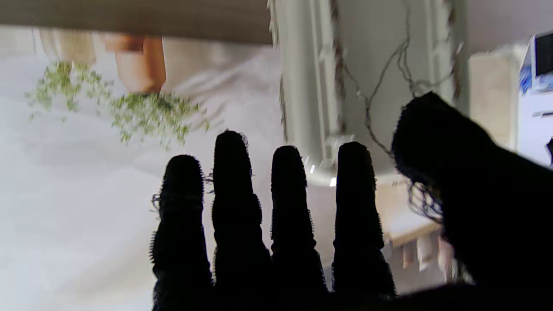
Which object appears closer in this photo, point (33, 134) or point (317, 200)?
point (33, 134)

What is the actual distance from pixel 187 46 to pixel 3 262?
52.6 centimetres

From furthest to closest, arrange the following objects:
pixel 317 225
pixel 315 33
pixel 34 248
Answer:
pixel 317 225 > pixel 34 248 > pixel 315 33

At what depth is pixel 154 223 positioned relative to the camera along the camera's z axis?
481 mm

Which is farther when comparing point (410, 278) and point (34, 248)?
point (410, 278)

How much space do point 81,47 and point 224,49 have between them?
0.930ft

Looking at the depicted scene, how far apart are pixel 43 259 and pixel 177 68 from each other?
0.45m

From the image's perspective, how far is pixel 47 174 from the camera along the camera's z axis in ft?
1.39

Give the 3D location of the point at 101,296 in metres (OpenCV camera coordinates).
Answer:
(-0.324, 0.256, 0.437)

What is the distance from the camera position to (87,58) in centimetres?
46.8

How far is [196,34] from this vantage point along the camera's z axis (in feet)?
1.61

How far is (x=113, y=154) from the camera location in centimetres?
47.4

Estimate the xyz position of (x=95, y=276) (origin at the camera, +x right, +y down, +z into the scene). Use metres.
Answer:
(-0.334, 0.218, 0.435)

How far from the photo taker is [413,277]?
2.345ft

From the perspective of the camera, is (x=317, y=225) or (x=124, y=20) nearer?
(x=124, y=20)

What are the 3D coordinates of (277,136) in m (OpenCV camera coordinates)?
(0.008, -0.057, 0.585)

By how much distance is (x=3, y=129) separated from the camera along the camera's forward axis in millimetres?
404

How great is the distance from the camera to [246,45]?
0.55 m

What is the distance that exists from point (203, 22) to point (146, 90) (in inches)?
7.50

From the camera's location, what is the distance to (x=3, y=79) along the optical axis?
40.9 centimetres

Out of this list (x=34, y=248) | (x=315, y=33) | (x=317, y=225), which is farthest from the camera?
(x=317, y=225)

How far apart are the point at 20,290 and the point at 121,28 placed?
1.651 feet

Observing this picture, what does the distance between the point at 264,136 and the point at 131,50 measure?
0.34 metres
